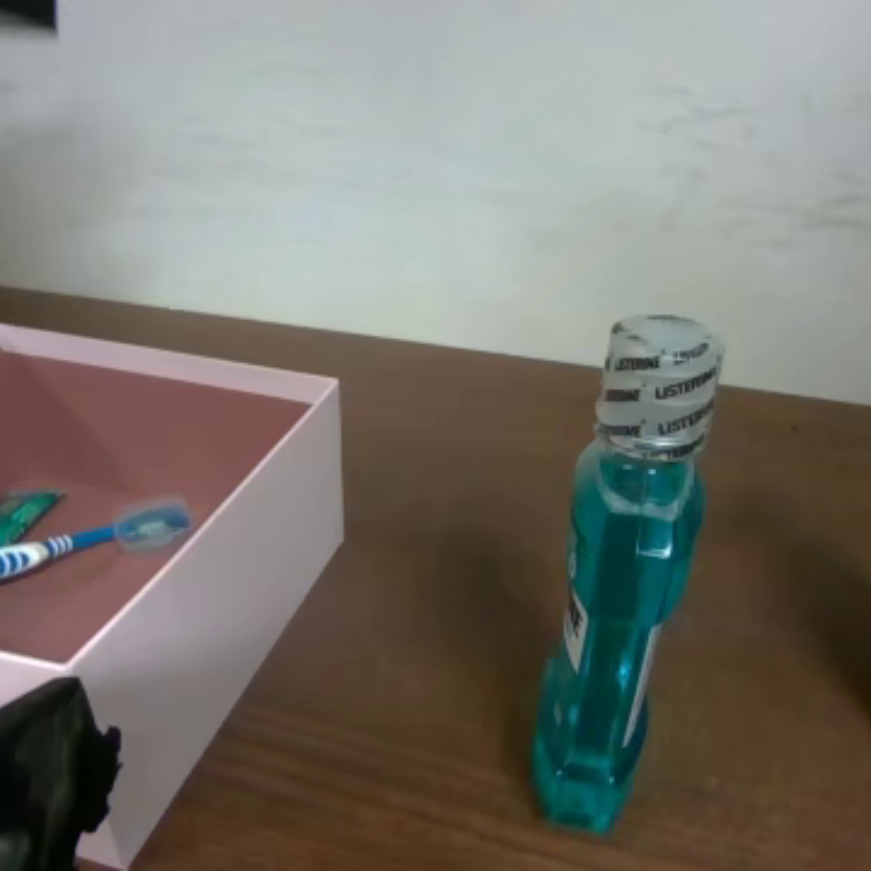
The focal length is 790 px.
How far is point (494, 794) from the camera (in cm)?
28.6
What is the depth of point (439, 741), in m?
0.305
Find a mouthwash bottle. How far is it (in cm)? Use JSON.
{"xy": [637, 506], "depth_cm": 21.3}
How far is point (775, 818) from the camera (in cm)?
28.4
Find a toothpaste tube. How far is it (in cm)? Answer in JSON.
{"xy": [30, 509], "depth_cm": 39.8}
